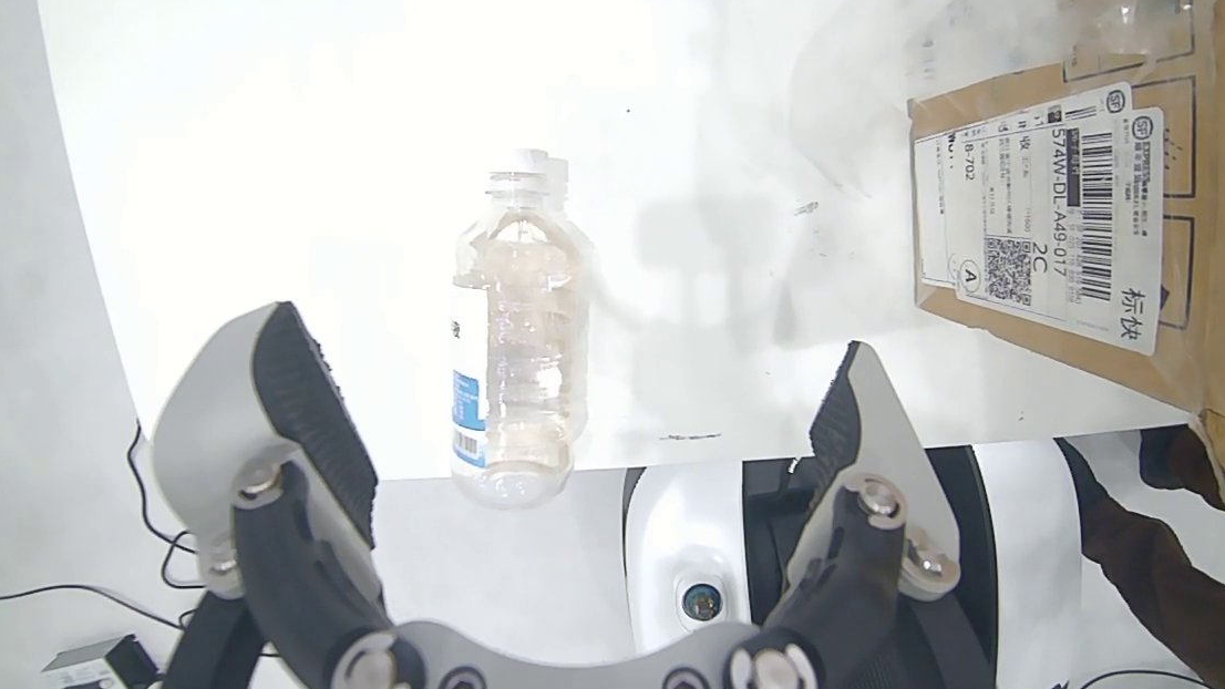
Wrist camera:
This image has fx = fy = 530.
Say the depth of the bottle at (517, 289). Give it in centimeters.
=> 26.9
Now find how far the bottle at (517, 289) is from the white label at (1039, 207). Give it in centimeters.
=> 22.2
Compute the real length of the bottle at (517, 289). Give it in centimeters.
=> 19.0
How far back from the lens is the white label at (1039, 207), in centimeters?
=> 19.4
